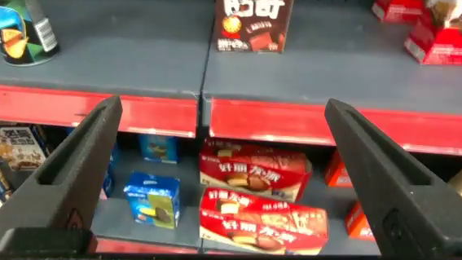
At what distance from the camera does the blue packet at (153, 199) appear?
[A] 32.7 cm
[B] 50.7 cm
B

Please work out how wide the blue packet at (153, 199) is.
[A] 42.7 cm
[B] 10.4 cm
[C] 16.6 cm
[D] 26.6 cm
B

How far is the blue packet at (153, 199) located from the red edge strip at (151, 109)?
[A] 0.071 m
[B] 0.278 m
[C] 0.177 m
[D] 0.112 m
B

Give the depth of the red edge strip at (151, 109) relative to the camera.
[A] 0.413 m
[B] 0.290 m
B

